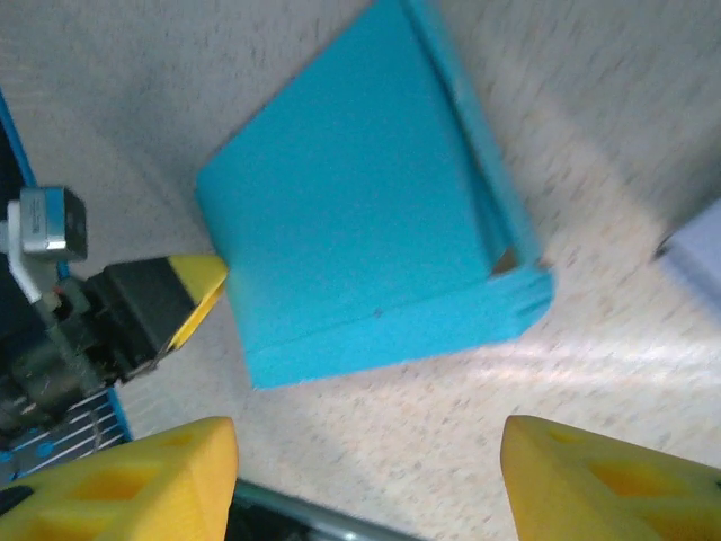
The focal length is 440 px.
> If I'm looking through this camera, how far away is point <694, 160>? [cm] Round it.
16
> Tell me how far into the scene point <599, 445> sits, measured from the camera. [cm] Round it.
7
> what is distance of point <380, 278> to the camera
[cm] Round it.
21
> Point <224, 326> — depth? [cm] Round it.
39
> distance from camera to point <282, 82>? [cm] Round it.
27
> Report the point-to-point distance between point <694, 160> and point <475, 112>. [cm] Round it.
9
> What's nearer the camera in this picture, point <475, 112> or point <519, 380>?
point <475, 112>
